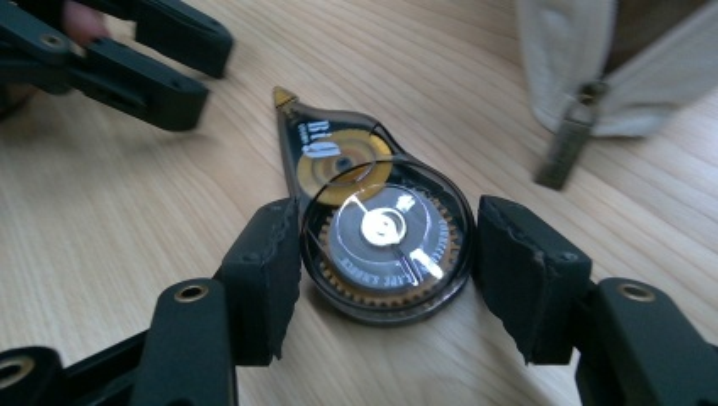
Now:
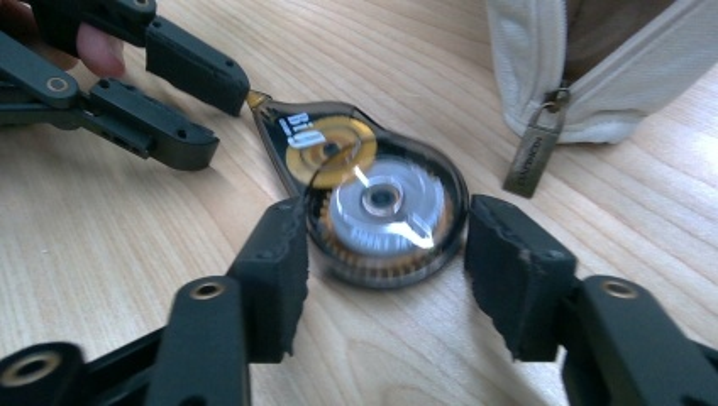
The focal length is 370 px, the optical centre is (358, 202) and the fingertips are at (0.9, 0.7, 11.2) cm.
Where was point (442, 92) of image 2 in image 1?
[468, 85]
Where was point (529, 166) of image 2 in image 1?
[561, 159]
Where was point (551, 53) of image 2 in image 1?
[592, 45]
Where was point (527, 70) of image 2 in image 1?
[565, 62]
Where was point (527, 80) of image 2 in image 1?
[563, 72]
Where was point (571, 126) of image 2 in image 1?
[605, 119]
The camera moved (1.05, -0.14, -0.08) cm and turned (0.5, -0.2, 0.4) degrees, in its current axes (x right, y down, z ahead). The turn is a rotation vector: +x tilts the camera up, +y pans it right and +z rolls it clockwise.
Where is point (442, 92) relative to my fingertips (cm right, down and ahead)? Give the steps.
Same point in image 1: (468, 85)
Lens distortion: small
With the camera's turn undone = (468, 85) rotated by (-0.5, 0.2, -0.4) degrees = (468, 88)
Shift in x = 468 - 442 = 26 px
Pixels from centre = 468 - 358 = 110 px
Depth = (focal length · move right - pixels from centre · move ahead) / shift = (370 · 1.05 - 110 · (-0.08)) / 26 = (388.5 - (-8.8)) / 26 = 397.3 / 26 = 15.3 cm
Right of the camera = (x - centre x) · depth / focal length = (442 - 358) · 15.3 / 370 = 3.5 cm
Down from the camera = (y - centre y) · depth / focal length = (92 - 202) · 15.3 / 370 = -4.5 cm
From the fingertips = (right, down, depth) - fingertips = (3.5, -4.5, 15.3) - (0.9, 0.7, 11.2) = (2.6, -5.2, 4.1) cm
Would closing now pinch that exact spot? no
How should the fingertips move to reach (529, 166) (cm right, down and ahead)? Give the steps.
Same point in image 1: (561, 159)
Lens distortion: small
With the camera's turn undone = (561, 159) rotated by (-0.5, 0.2, -0.4) degrees = (562, 161)
Shift in x = 562 - 529 = 33 px
Pixels from centre = 562 - 358 = 204 px
Depth = (focal length · move right - pixels from centre · move ahead) / shift = (370 · 1.05 - 204 · (-0.08)) / 33 = (388.5 - (-16.32)) / 33 = 404.82 / 33 = 12.3 cm
Right of the camera = (x - centre x) · depth / focal length = (529 - 358) · 12.3 / 370 = 5.7 cm
Down from the camera = (y - centre y) · depth / focal length = (166 - 202) · 12.3 / 370 = -1.2 cm
From the fingertips = (right, down, depth) - fingertips = (5.7, -1.2, 12.3) - (0.9, 0.7, 11.2) = (4.8, -1.9, 1.1) cm
Would closing now pinch that exact spot? maybe
